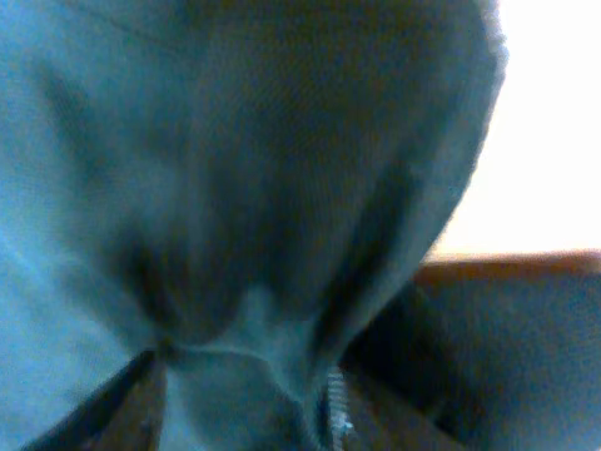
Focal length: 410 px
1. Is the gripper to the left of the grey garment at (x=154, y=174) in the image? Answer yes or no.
No
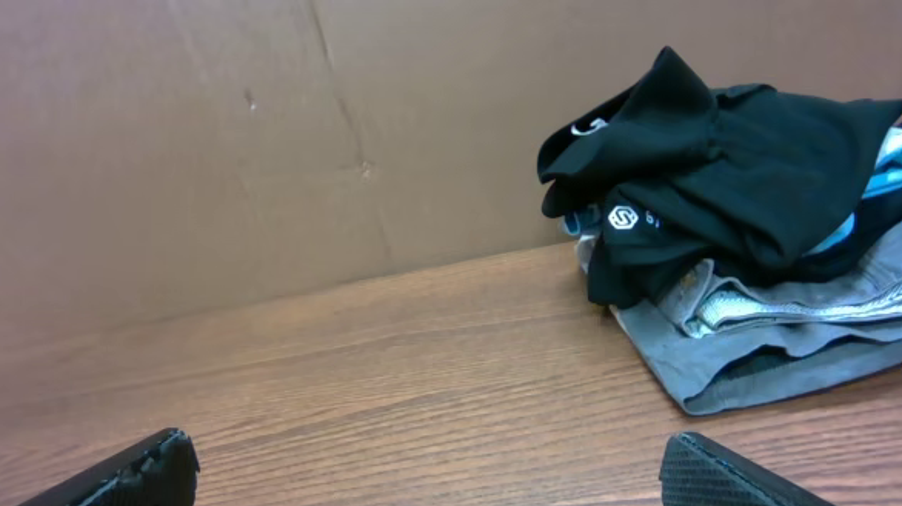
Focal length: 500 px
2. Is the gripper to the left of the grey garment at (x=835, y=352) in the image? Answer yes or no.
Yes
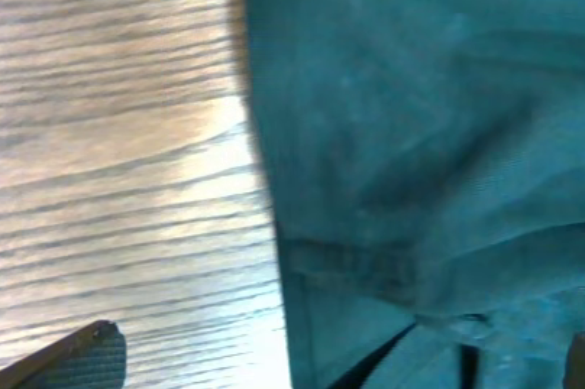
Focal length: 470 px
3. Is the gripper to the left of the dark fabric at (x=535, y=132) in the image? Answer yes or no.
Yes
